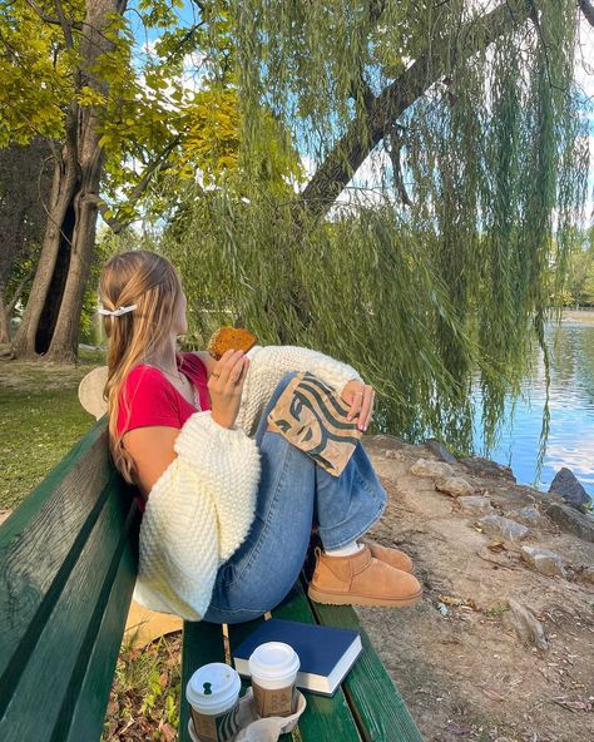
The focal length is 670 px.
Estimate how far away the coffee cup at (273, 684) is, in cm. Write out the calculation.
Endpoints: (273, 641), (273, 717)
Physical size ≈ 15.7 cm
Size in the image = 717 - 641 = 76 px
Depth = focal length * physical size / size in the image = 670 * 15.7 / 76 = 138.4 cm
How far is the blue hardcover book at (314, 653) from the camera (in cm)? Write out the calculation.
Endpoints: (241, 642), (351, 668)
Physical size ≈ 27.6 cm
Size in the image = sqrt((351 - 241)^2 + (668 - 642)^2) = 113 px
Depth = focal length * physical size / size in the image = 670 * 27.6 / 113 = 163.6 cm
